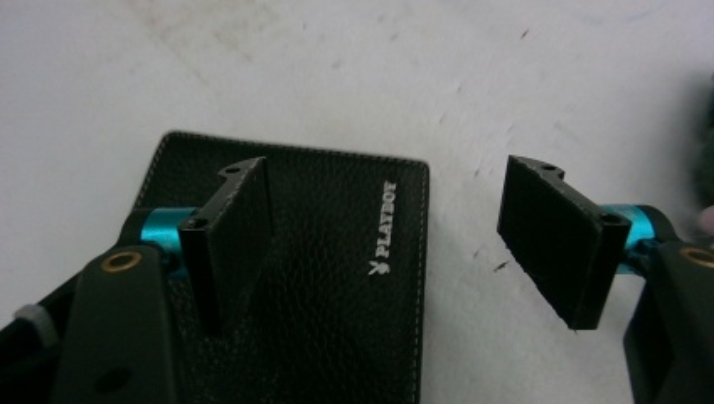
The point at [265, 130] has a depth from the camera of 15 cm.
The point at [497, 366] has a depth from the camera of 11 cm.
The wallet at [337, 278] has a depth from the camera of 12 cm.
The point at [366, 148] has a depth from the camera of 15 cm.
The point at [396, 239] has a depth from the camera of 12 cm.
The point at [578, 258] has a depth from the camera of 8 cm.
